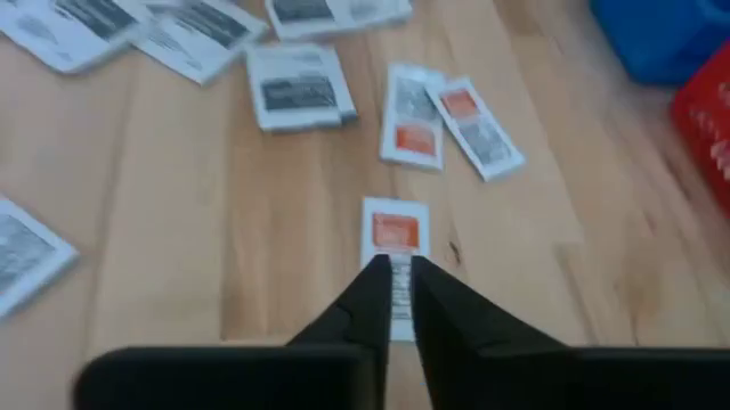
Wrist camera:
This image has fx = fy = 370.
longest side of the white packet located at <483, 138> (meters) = 0.06
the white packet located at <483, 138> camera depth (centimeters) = 20
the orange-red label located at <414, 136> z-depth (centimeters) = 20
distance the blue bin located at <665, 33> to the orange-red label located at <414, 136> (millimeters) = 173
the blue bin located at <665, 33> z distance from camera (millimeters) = 223
